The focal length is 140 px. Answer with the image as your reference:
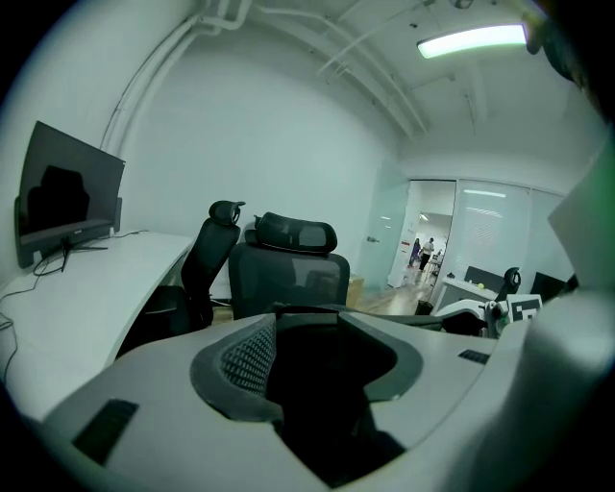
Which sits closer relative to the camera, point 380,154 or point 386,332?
point 386,332

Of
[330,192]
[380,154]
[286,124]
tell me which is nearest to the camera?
[286,124]

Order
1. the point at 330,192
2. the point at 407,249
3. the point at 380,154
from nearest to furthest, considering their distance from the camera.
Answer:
the point at 330,192 → the point at 380,154 → the point at 407,249

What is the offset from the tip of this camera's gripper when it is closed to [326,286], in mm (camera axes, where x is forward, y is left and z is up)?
(512, -71, -130)

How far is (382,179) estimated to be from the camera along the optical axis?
238.6cm

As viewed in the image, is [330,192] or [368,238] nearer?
[330,192]

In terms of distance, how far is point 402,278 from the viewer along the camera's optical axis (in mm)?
3363

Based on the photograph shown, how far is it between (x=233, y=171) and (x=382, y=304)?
2.92 metres

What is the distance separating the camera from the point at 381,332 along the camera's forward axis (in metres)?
0.06

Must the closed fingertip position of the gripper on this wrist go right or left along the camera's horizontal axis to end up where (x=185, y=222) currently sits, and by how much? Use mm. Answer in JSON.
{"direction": "left", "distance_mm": 1110}

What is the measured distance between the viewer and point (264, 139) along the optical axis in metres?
1.29

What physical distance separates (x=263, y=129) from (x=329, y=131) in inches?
36.68

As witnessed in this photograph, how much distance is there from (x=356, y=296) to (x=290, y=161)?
6.700ft

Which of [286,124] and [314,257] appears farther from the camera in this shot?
[286,124]

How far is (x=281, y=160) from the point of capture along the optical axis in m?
1.45

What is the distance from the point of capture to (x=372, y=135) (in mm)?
2145

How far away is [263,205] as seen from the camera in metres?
1.46

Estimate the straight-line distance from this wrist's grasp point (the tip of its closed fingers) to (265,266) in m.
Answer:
0.47

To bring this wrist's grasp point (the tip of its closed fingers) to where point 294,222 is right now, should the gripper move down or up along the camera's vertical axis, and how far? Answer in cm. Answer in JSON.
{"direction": "up", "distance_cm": 16.1}

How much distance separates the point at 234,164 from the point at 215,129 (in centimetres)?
40.1

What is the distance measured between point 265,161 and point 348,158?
4.181ft

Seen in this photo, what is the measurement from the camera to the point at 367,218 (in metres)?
2.39

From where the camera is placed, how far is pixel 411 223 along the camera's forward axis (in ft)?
10.89

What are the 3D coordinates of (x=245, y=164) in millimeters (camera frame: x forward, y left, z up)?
(1259, 619, 796)

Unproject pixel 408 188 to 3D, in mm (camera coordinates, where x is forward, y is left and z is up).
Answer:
(2683, -2198, 1237)

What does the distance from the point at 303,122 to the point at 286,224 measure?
162.9 centimetres

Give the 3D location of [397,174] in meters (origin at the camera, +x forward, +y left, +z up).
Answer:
(2.500, -1.805, 1.440)
